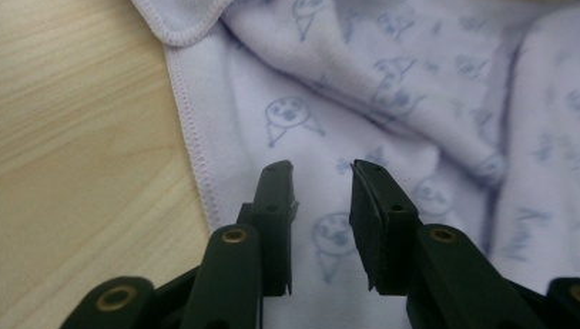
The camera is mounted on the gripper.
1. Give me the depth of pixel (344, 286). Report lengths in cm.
That's 10 centimetres.
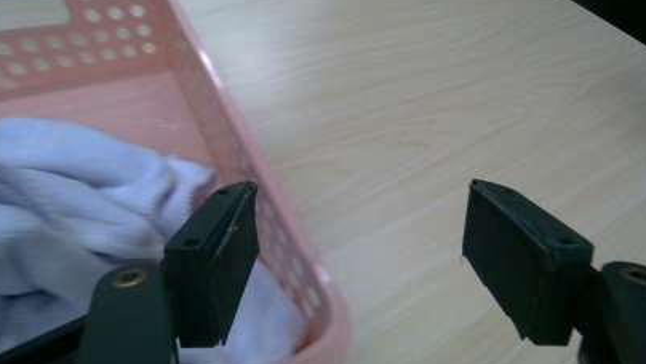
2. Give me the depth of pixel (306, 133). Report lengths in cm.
That's 29 centimetres.
